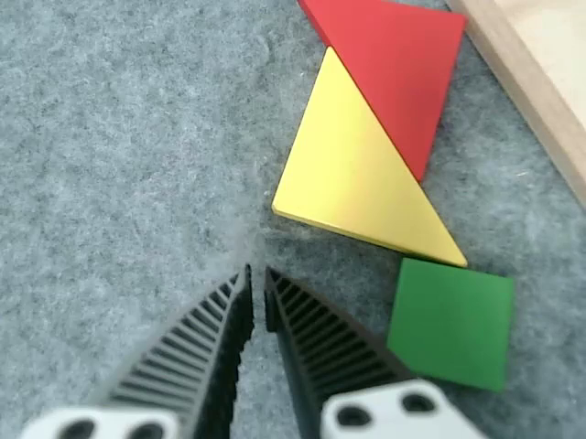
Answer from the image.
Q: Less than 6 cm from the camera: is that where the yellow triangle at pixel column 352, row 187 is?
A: no
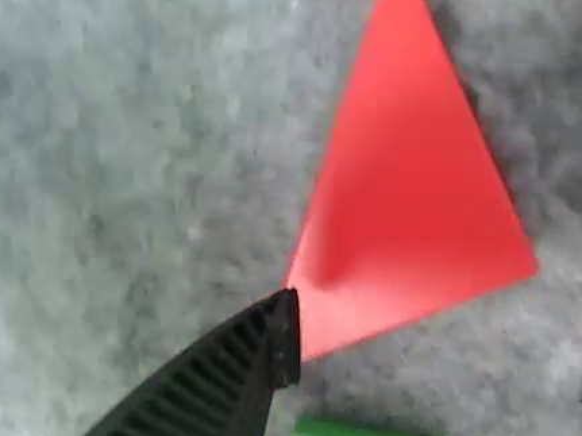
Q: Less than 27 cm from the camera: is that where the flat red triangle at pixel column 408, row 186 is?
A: yes
